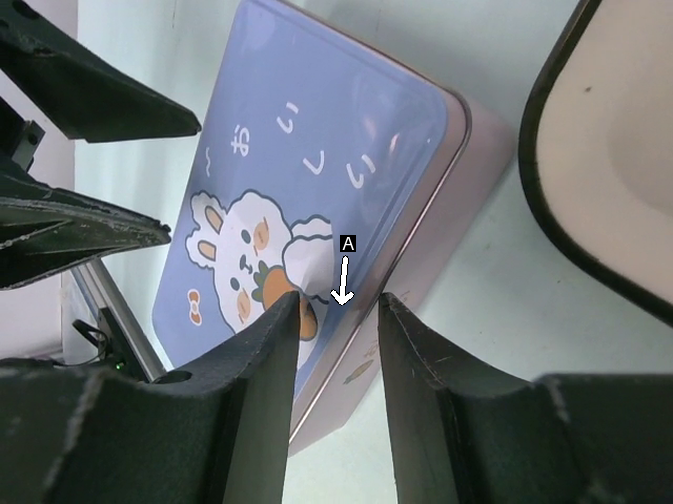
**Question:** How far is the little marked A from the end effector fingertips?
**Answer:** 11 millimeters

